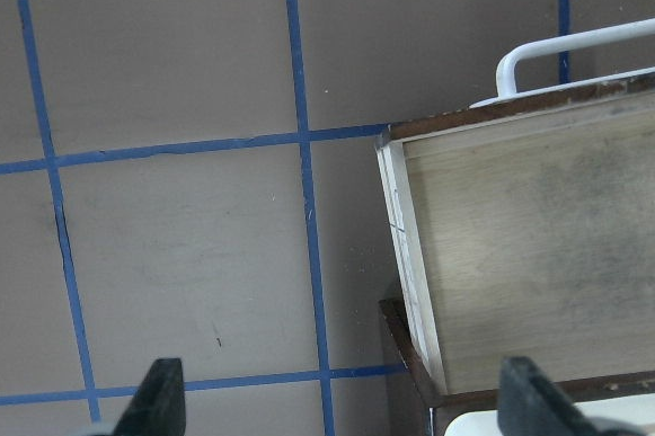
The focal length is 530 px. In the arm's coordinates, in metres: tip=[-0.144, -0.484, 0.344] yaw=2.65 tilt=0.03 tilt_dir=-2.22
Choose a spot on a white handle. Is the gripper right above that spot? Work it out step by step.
White handle: pixel (621, 33)
Where the gripper would land: (321, 213)
Offset right in the picture ~ 0.190 m
Offset up in the picture ~ 0.132 m
Picture right, in the arm's axes = (cos(yaw), sin(yaw)) = (cos(2.65), sin(2.65)) = (-0.882, 0.472)
Picture up, in the arm's axes = (-sin(yaw), cos(yaw)) = (-0.472, -0.882)
Move = offset right * picture right + offset up * picture up = 0.190 * (-0.882, 0.472) + 0.132 * (-0.472, -0.882) = (-0.230, -0.027) m
Goal = tip + move = (-0.144, -0.484) + (-0.230, -0.027) = (-0.374, -0.511) m
Length of the move = sqrt((-0.230)**2 + (-0.027)**2) = 0.232 m
Lined up (within 0.02 m)? 0.232 >= 0.02, so no
